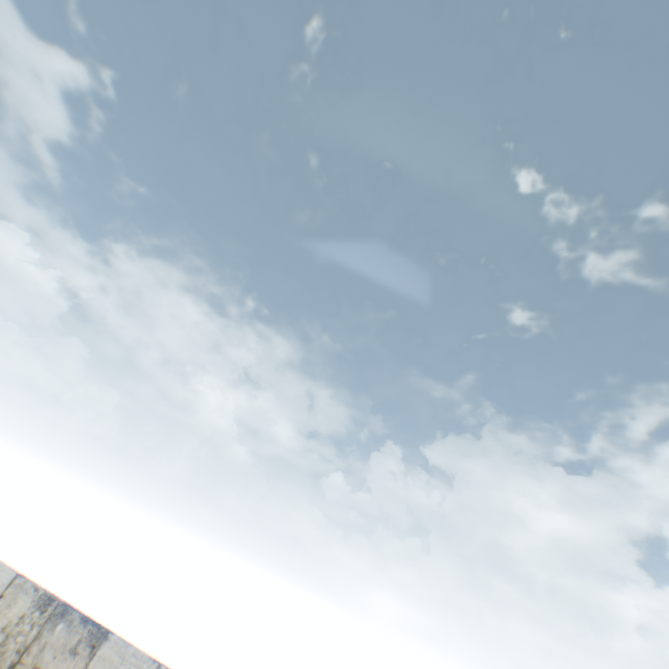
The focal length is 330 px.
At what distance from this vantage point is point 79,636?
6160 millimetres

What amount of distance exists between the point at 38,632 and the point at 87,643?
1034mm

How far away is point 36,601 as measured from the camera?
6547 millimetres

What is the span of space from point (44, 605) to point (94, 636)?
130 cm

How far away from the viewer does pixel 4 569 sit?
22.8 feet

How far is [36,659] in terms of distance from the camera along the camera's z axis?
600 centimetres

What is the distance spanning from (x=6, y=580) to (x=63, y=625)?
173 cm

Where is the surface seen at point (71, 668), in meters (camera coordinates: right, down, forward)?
(-4.62, 5.87, 5.88)

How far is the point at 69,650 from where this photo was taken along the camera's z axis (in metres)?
6.04

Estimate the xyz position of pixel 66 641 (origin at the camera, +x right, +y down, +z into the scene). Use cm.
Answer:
(-491, 562, 612)

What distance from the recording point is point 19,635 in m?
6.23

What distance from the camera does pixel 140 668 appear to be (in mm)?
5820

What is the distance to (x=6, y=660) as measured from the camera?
601 centimetres

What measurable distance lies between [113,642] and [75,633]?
0.78 meters

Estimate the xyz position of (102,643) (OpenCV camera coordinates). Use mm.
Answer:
(-4202, 5606, 6070)

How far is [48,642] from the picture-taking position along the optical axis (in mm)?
6133
